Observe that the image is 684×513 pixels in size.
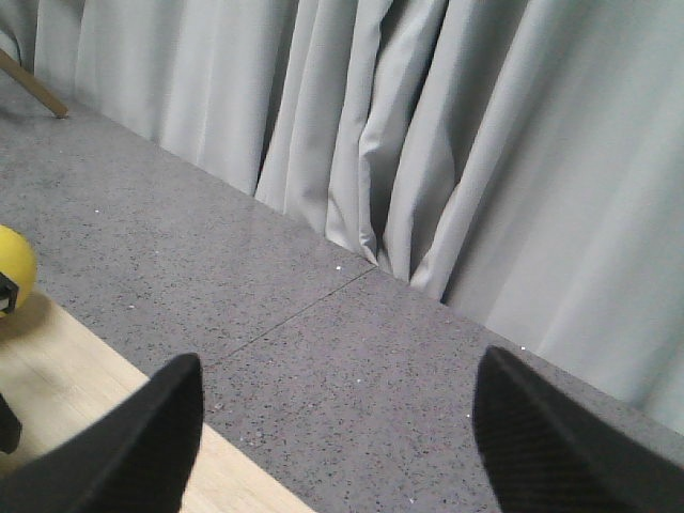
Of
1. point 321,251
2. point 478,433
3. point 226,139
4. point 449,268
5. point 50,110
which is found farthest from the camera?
point 50,110

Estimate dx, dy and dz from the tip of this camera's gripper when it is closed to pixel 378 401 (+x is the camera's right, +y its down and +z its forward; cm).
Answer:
(2.6, 9.4, 30.6)

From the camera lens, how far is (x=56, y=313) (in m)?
0.386

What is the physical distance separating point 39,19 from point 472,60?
707 millimetres

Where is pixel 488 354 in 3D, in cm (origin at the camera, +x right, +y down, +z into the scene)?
(3.0, 2.3, 11.0)

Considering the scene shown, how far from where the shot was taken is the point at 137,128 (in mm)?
791

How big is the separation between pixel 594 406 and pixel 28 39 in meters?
0.985

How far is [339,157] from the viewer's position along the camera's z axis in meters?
0.608

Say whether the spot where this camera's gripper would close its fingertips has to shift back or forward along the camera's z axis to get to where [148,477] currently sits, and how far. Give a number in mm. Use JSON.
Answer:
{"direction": "back", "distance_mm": 36}

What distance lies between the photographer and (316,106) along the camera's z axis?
60.1 centimetres

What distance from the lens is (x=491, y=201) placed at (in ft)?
1.832

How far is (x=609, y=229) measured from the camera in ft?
1.601

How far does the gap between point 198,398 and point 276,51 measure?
607mm

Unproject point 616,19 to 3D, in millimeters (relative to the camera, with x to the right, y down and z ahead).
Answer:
(238, -199, 465)

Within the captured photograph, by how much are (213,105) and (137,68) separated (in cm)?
14.8

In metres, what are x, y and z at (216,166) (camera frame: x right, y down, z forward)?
(-0.180, -0.109, 0.727)

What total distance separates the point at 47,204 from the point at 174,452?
0.542m

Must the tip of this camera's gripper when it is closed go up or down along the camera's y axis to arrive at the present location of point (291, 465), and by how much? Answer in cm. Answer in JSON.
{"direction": "down", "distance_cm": 11.4}

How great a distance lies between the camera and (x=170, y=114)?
2.487ft

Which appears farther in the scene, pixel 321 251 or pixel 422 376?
pixel 321 251

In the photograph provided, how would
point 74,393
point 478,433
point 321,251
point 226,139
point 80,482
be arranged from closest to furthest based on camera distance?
point 80,482, point 478,433, point 74,393, point 321,251, point 226,139

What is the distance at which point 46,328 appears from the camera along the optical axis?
0.371 metres

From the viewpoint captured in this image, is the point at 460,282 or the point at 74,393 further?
the point at 460,282

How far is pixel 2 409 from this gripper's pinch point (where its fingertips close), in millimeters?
194

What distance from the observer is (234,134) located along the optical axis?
69.0 cm

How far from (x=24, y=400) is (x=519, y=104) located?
0.458 meters

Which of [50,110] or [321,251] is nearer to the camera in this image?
[321,251]
